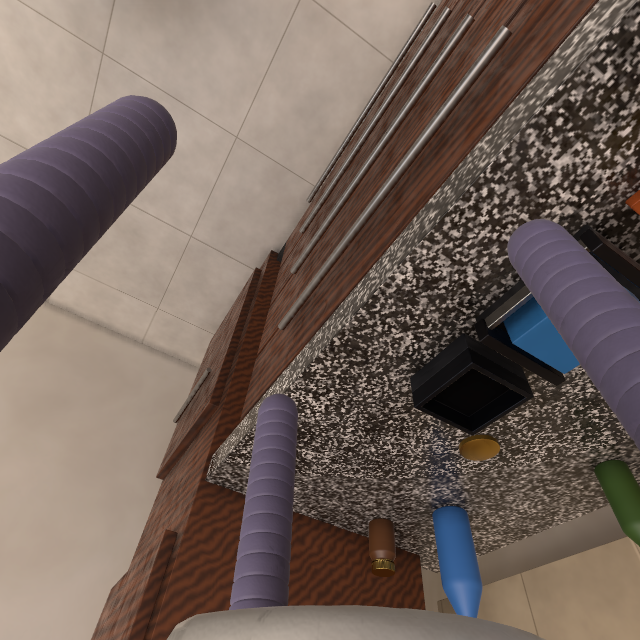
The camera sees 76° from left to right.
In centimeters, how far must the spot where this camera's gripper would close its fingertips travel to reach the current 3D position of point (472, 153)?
38.4

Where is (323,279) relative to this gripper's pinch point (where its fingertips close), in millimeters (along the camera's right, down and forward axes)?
(6, -62, 640)

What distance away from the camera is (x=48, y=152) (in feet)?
0.212

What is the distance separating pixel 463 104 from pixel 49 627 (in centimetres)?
161.8

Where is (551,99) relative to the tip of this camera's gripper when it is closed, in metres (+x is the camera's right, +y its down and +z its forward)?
(0.204, -0.180, 0.223)

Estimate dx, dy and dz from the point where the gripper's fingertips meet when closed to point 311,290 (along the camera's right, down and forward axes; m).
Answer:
(-0.016, -0.037, 0.588)

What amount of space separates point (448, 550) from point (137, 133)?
2.911 ft

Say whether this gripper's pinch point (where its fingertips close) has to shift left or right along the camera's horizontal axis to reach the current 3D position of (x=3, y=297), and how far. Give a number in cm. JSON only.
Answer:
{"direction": "left", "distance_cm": 3.8}

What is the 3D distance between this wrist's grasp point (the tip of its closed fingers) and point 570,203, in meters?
0.395

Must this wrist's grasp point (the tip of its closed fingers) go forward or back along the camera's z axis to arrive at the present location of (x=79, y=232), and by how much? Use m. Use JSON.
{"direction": "back", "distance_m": 0.078}

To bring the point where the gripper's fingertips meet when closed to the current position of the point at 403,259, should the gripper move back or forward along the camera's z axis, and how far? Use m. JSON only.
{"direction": "forward", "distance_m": 0.338}

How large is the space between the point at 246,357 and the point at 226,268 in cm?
60.3

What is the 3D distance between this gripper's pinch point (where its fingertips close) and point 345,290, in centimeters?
50.0

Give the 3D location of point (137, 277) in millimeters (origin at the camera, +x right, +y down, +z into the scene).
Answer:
(-746, -174, 1675)

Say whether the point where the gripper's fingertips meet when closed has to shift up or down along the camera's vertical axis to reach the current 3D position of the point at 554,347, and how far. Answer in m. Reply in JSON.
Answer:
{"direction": "down", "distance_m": 0.047}

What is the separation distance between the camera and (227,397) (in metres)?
1.007

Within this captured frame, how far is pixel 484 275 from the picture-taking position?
484 mm

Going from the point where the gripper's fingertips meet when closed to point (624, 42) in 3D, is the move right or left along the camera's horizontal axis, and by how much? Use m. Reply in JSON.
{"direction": "right", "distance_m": 0.247}

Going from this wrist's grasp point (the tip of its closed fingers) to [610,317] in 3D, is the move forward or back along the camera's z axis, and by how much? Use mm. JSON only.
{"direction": "back", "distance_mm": 54}

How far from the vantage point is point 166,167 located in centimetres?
137.2
